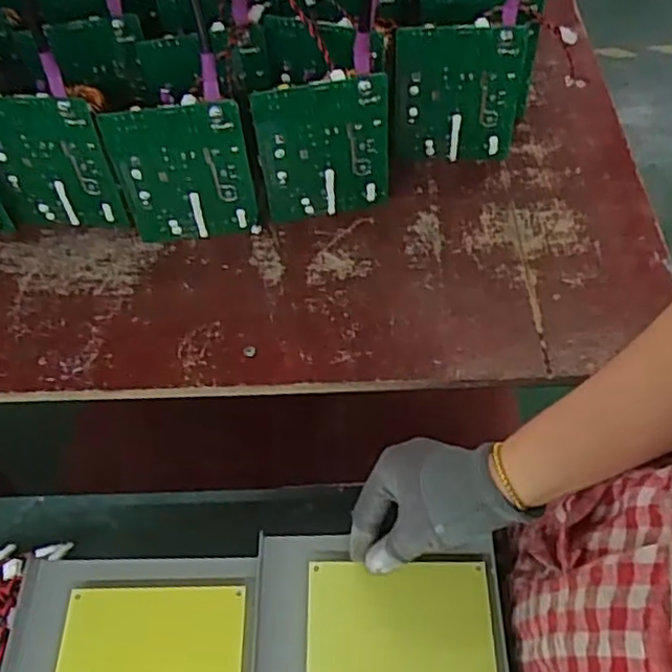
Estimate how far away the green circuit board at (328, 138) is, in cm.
65.9
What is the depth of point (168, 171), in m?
0.64
